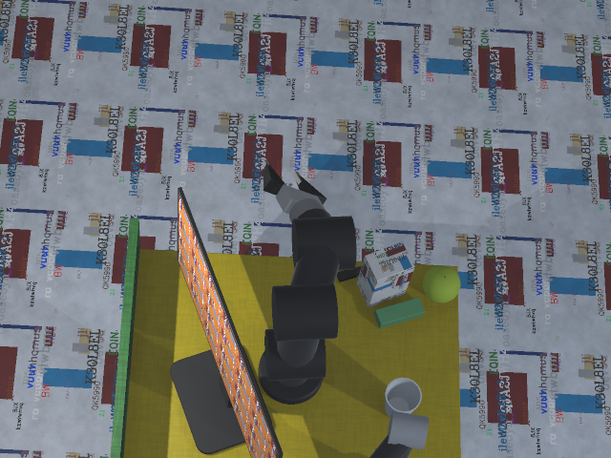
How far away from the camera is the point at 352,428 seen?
323.9 cm

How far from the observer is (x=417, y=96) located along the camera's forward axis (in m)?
4.570

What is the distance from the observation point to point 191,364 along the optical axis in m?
3.259

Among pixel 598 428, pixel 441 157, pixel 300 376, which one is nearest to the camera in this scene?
pixel 300 376

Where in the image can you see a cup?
[402,396]

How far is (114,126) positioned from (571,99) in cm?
139.5

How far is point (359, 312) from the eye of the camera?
3352mm

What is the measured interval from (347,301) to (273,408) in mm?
304

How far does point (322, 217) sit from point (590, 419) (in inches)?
58.20

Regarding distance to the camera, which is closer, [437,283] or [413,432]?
[413,432]

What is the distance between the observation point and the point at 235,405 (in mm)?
3033

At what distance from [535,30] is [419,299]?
1.633m

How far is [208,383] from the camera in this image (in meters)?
3.245

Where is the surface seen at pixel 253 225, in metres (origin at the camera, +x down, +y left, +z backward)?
(-0.010, 0.151, -4.349)

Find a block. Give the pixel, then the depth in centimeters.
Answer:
(399, 313), 332.7 centimeters

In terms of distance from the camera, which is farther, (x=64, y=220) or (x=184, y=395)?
(x=64, y=220)

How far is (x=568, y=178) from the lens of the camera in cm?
449.5

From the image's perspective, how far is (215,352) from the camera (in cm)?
307.8

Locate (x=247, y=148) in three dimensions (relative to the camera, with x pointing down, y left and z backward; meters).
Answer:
(-0.239, 0.171, -4.451)
